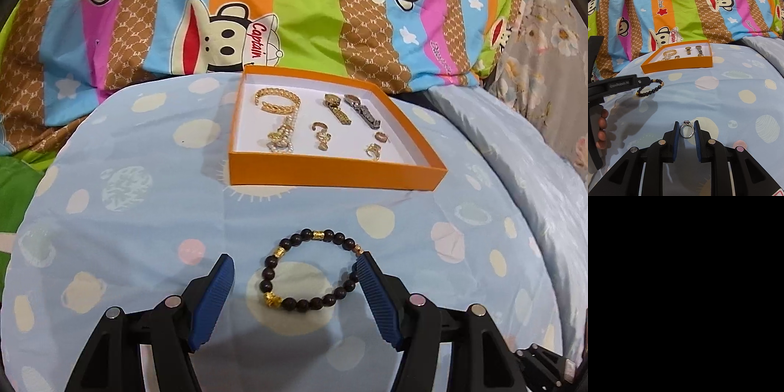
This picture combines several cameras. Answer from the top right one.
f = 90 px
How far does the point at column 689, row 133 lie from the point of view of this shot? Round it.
About 12 centimeters.
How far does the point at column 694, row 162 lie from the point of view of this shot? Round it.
About 9 centimeters.
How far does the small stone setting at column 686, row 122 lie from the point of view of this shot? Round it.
About 13 centimeters.
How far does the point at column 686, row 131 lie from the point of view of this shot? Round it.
About 12 centimeters.
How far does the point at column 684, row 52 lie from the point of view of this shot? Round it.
About 34 centimeters.
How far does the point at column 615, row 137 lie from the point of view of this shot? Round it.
About 14 centimeters.
